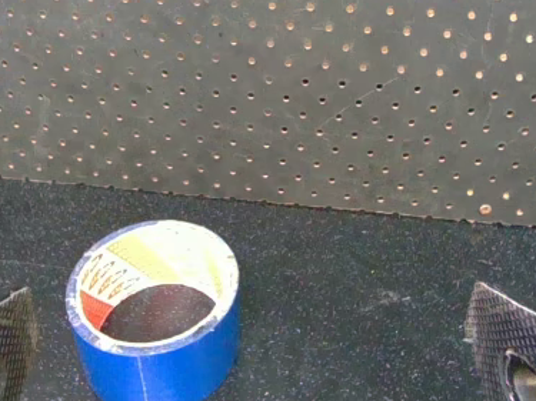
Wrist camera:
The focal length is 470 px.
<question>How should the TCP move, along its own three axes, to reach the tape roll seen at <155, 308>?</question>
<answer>Left: 0.062 m, down: 0.147 m, forward: 0.131 m</answer>
